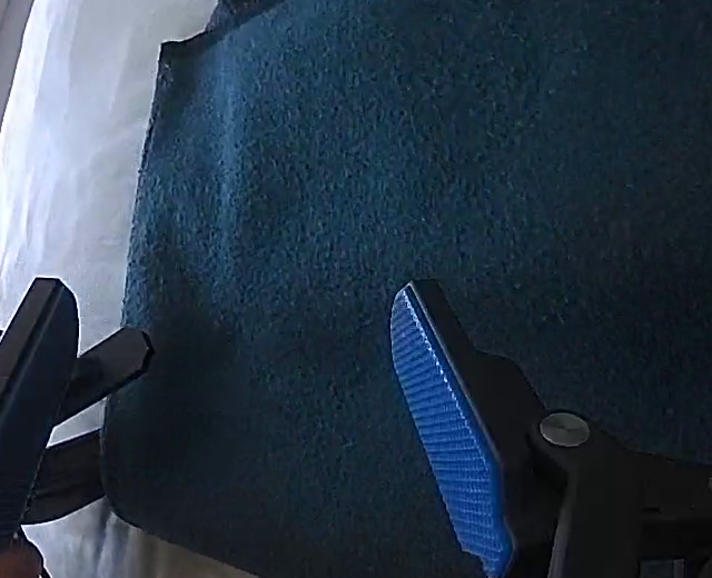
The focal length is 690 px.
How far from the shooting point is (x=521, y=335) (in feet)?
0.555

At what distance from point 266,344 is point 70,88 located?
35.7 centimetres

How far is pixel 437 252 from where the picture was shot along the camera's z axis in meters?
0.194

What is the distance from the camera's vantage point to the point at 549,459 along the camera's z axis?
8.3cm

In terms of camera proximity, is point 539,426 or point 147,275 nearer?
point 539,426

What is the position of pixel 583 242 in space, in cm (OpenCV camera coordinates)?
(5.4, -0.9, 15.9)

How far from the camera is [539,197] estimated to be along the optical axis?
0.559ft

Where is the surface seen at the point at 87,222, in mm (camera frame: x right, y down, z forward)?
(-165, -38, 404)

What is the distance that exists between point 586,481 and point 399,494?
0.390 feet

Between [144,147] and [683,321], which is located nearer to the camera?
[683,321]

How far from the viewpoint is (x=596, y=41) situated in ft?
0.525

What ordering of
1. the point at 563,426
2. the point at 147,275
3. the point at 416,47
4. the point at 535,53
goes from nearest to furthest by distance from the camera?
the point at 563,426, the point at 535,53, the point at 416,47, the point at 147,275

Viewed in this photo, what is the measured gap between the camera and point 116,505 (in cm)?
30.2

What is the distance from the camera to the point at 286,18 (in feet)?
0.879

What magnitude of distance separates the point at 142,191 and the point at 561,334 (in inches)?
9.66

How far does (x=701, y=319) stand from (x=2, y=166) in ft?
2.210

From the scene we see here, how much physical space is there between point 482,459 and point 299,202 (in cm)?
17.0

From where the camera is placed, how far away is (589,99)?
0.528 feet

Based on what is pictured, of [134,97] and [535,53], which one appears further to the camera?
[134,97]

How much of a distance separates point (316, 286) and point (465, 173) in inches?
2.63

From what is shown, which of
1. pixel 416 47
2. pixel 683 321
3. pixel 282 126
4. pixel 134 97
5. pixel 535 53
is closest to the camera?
pixel 683 321

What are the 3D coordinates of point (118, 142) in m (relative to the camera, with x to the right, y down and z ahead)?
(-0.141, -0.085, 0.387)

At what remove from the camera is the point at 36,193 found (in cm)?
50.7
